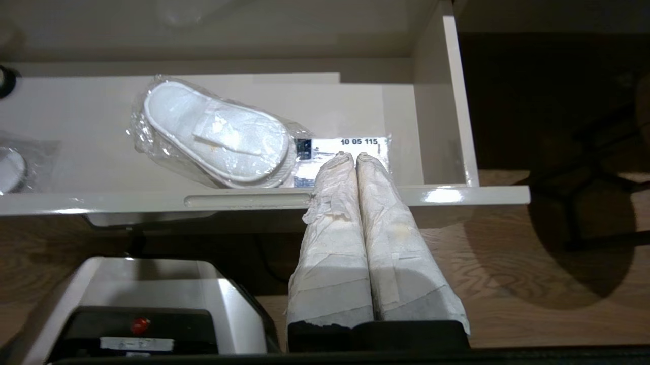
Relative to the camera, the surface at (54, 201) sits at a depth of thirty-two centimetres.
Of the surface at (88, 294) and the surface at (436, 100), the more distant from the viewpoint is the surface at (88, 294).
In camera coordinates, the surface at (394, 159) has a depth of fifty-six centimetres.
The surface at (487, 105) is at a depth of one hundred four centimetres.
